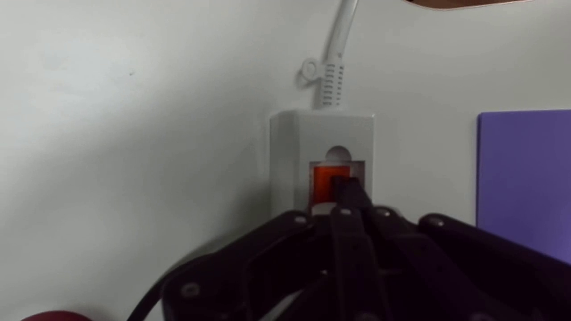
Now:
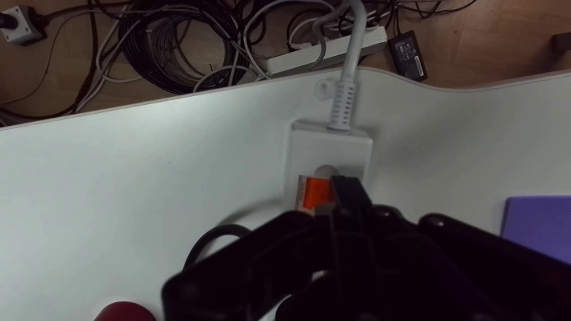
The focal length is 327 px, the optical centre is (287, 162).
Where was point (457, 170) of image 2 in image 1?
[440, 93]
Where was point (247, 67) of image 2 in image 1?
hidden
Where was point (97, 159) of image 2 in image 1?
[10, 73]
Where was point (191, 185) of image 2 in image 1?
[166, 113]
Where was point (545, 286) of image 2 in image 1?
on the gripper
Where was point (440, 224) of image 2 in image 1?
on the gripper
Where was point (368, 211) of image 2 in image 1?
on the gripper
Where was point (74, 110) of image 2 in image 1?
out of view
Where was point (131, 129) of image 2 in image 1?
[73, 27]
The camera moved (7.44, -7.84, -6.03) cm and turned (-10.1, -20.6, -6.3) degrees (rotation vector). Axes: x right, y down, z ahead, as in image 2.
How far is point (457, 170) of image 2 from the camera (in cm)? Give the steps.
Match in image 1: (440, 93)
Lens distortion: small
Corrected for the turn = (440, 93) rotated by (10.1, 20.6, 6.3) degrees = (654, 29)
Parallax in x = 654 - 457 = 197 px
Pixels from centre = 654 - 287 = 367 px
Depth = (focal length * move right - pixels from centre * move ahead) / parallax = (327 * 7.44 - 367 * (-6.03)) / 197 = (2432.88 - (-2213.01)) / 197 = 4645.89 / 197 = 23.6 cm
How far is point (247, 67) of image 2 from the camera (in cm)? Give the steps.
Match in image 1: hidden, so can't triangulate
Depth by eye: about 91.8 cm
